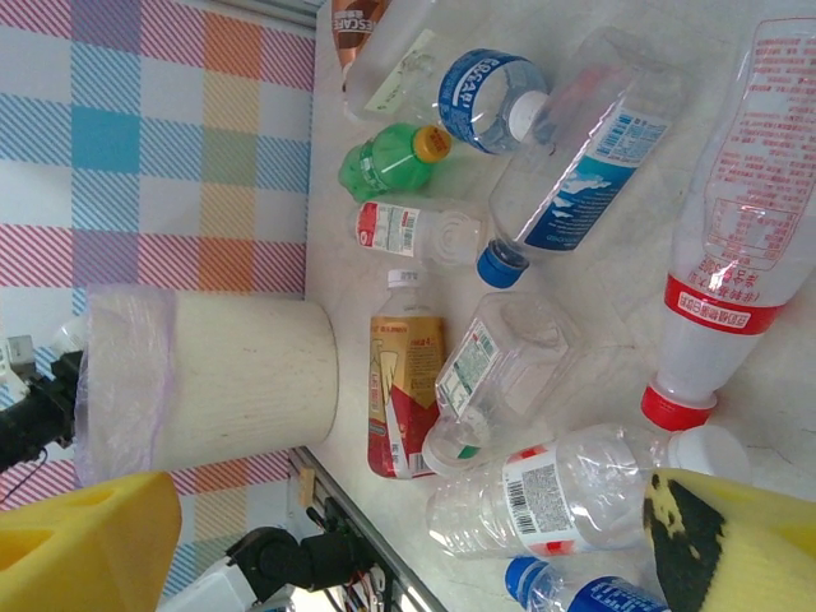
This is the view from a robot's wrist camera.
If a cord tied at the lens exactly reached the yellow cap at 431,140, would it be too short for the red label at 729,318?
No
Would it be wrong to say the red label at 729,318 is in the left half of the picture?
Yes
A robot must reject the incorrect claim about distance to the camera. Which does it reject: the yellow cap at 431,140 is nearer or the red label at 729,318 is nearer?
The yellow cap is nearer
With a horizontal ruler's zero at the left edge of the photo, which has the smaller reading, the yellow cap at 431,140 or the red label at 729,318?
The yellow cap
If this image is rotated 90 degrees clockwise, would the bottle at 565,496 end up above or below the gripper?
Below
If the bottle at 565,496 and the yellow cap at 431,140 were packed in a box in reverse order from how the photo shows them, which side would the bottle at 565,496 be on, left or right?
Left
